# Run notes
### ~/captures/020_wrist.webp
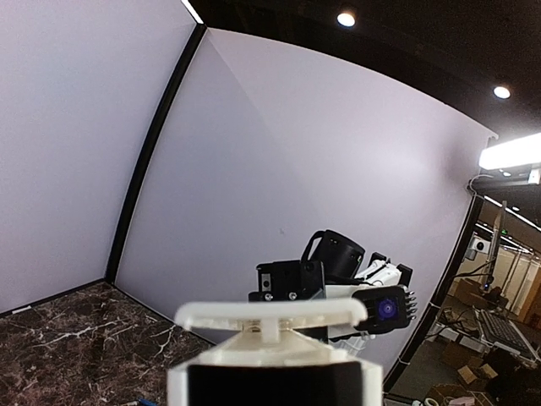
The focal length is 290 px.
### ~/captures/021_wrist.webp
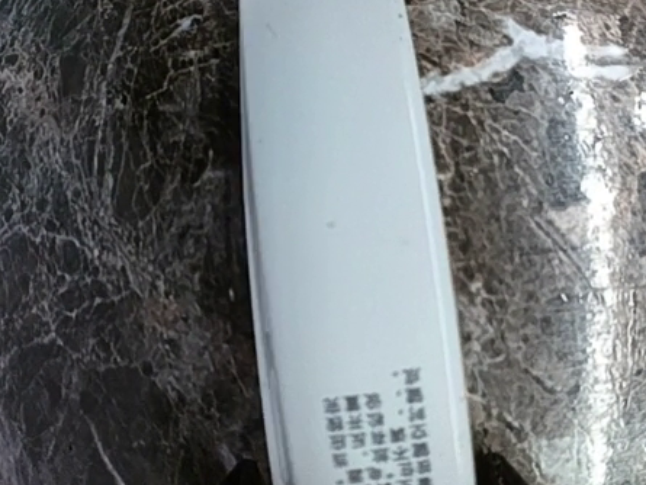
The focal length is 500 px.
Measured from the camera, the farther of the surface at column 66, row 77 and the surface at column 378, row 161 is the surface at column 66, row 77.
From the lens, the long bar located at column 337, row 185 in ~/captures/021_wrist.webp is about 2.9 inches away.
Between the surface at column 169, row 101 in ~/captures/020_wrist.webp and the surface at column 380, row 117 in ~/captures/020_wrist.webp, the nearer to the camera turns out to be the surface at column 380, row 117 in ~/captures/020_wrist.webp.
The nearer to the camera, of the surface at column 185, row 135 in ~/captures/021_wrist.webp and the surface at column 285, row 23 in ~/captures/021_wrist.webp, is the surface at column 285, row 23 in ~/captures/021_wrist.webp.
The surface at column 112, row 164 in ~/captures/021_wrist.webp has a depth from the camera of 4.4 inches.
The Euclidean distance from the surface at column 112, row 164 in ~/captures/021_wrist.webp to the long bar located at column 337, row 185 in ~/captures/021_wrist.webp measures 2.5 inches.
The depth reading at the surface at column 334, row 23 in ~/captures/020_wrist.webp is 91.2 inches.
